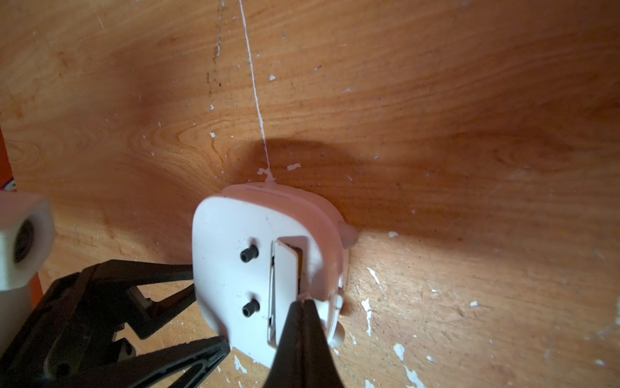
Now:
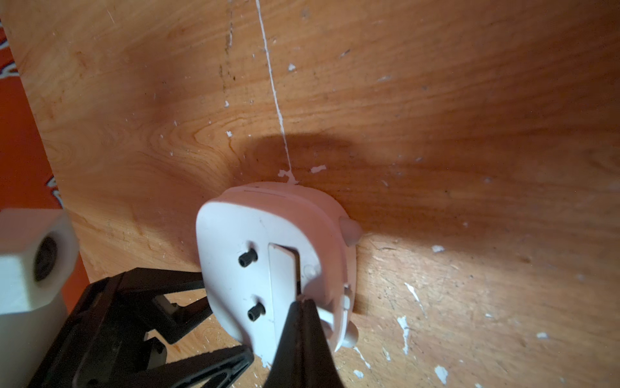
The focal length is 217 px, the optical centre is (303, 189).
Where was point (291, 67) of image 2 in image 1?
[271, 77]
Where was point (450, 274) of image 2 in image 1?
[403, 256]
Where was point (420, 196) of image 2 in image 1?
[378, 189]
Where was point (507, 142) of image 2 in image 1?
[440, 143]
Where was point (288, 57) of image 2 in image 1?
[269, 68]
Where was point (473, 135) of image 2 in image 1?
[416, 138]
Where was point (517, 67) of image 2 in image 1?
[444, 86]
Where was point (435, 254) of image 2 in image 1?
[391, 239]
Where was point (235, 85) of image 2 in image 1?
[220, 91]
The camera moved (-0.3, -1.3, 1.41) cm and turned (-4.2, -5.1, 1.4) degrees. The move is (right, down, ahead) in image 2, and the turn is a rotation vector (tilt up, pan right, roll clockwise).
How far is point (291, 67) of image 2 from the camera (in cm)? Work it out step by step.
In image 1: (271, 77)
Lens distortion: small, but non-square pixels can throw off triangulation
Depth by eye: about 11.9 cm
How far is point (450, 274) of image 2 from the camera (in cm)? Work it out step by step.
In image 1: (403, 256)
Lens distortion: small
Without the rotation = (403, 256) rotated by (4.2, 5.1, -1.4) degrees = (427, 239)
Shift in y = 239 - 274 = -35 px
Pixels from centre = 239 - 189 = 50 px
Depth = (focal length * move down - pixels from centre * move ahead) / shift = (217 * (-1.3) - 50 * 1.41) / (-35) = (-282.1 - 70.5) / (-35) = -352.6 / (-35) = 10.1 cm
